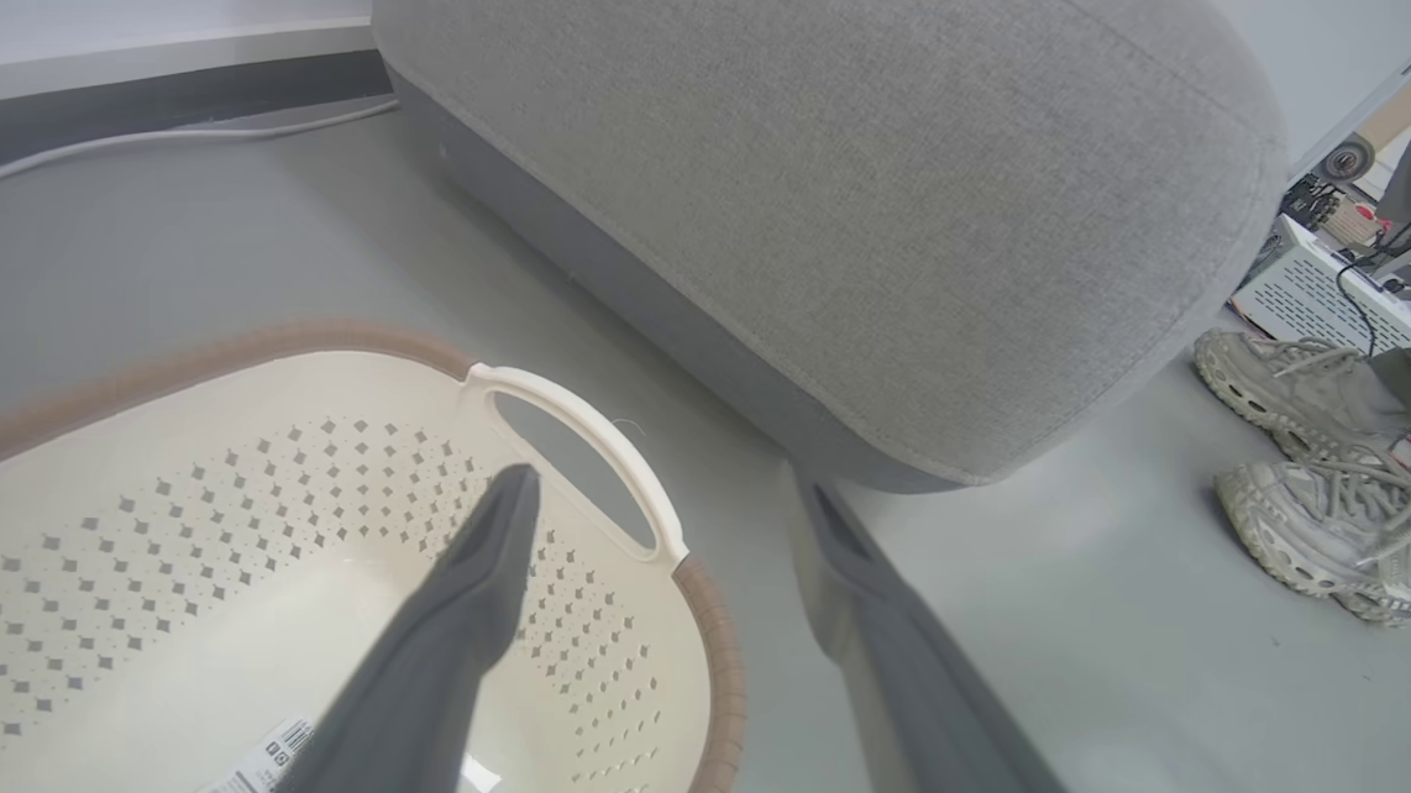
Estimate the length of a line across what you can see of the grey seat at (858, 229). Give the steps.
Actual size ~ 43.9 cm
Endpoints: (512, 229), (1264, 229)
Size in the image = 1264 - 512 = 752 px
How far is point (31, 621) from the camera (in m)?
0.20
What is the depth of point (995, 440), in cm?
33.1
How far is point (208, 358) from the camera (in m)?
0.20
